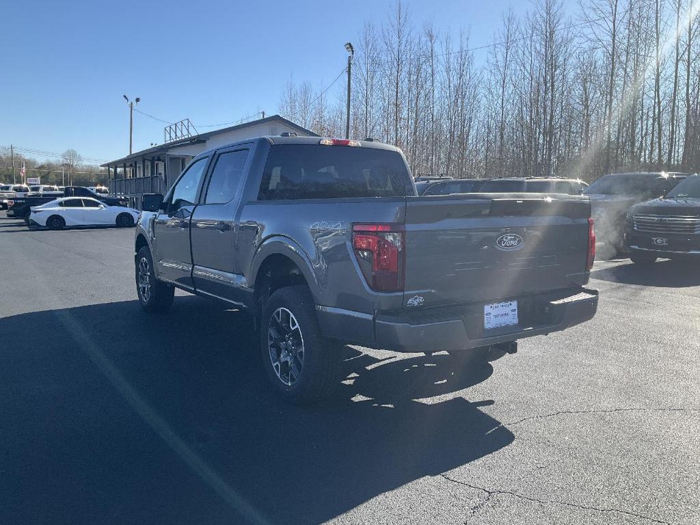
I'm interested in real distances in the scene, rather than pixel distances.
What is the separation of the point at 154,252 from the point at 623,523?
5.83 metres

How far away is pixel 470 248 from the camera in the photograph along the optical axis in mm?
3877

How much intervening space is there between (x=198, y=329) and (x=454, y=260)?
149 inches

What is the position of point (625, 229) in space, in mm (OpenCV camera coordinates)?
(5377, -646, 11602)

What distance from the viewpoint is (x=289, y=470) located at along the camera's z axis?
3.36m

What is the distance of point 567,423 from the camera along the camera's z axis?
158 inches

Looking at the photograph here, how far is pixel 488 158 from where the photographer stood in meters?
39.0

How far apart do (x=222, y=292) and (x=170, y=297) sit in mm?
2208

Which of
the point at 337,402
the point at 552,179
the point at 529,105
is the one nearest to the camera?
the point at 337,402

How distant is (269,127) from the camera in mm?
32938

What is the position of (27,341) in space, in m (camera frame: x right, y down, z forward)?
(-3.34, 0.82, 6.15)

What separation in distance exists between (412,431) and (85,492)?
1961mm

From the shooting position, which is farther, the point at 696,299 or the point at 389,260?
the point at 696,299

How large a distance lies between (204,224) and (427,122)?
35.0 metres

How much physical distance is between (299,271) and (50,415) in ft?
6.54

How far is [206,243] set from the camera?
5758 mm

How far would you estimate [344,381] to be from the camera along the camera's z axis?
488 centimetres

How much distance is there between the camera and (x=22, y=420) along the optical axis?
159 inches

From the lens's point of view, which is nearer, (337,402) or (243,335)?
(337,402)

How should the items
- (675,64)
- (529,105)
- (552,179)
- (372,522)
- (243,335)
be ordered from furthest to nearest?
(529,105)
(675,64)
(552,179)
(243,335)
(372,522)

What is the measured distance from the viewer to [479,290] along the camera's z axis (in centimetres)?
397

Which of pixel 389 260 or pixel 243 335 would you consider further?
pixel 243 335

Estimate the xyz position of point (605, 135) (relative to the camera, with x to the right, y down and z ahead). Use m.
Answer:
(12.45, -6.22, 29.03)
